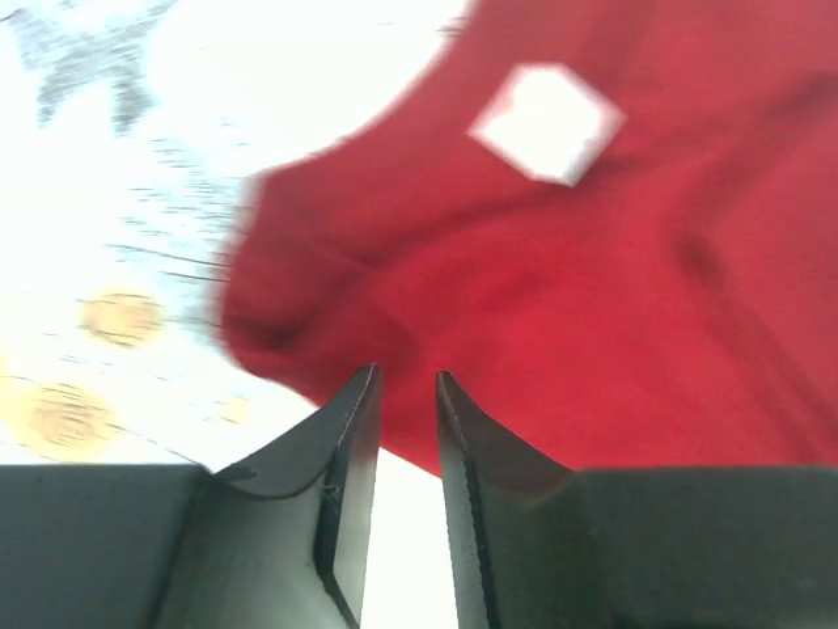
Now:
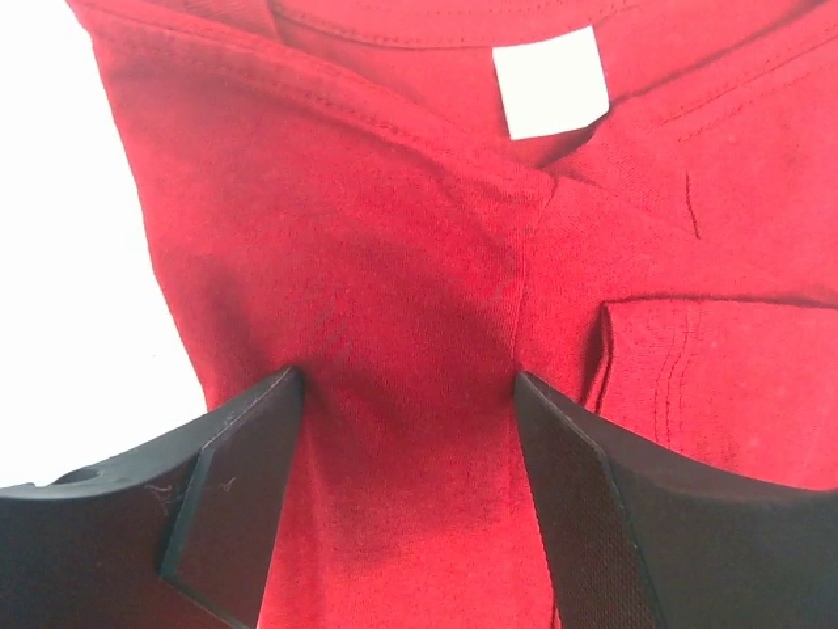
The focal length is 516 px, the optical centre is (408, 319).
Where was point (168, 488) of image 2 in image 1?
on the gripper
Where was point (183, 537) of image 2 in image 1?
on the gripper
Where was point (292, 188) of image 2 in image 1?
out of view
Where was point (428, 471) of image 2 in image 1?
out of view
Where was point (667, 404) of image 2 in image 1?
out of view
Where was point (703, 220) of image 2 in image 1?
out of view
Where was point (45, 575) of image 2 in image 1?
on the gripper
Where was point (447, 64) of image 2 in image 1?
out of view
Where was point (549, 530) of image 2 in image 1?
on the gripper
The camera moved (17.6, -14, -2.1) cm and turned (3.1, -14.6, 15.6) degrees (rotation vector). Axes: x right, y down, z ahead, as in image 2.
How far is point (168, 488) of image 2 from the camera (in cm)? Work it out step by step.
Match in image 1: it moves with the camera, so can't triangulate
Depth by eye ~ 7.0 cm
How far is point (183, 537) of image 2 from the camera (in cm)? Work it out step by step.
Match in image 1: it moves with the camera, so can't triangulate
Depth by eye ~ 7.5 cm
